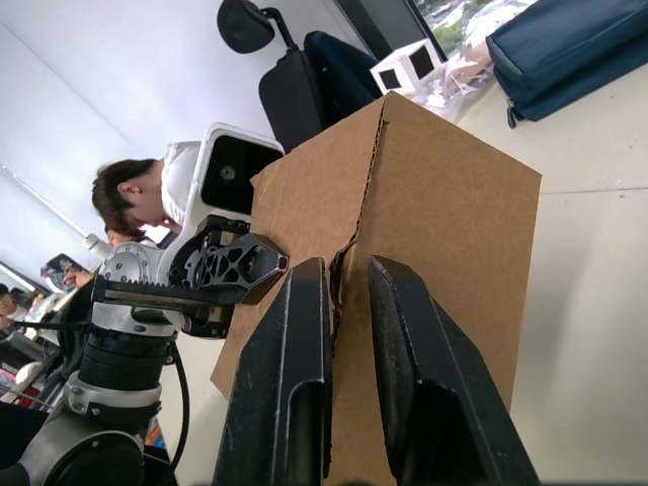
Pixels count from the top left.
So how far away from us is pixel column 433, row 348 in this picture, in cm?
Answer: Roughly 6.5 centimetres.
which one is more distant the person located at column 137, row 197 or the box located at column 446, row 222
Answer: The person.
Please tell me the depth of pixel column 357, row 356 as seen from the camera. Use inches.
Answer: Roughly 3.8 inches.
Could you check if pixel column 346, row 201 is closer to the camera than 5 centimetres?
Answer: No.
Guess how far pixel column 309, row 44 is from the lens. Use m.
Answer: Roughly 0.923 metres.
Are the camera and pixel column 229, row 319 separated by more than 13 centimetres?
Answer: Yes.
